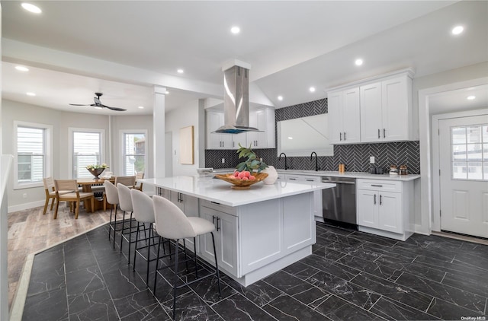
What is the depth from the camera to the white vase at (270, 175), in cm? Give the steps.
Opposite edges: (270, 165), (270, 185)
Physical size parallel to the image plane ≈ 24.0 cm
Apparent size = 185 − 165 = 20 px
Focal length ≈ 240 px
Distance from the camera = focal length × physical size / apparent size = 240 × 24.0 / 20 = 288.0 cm
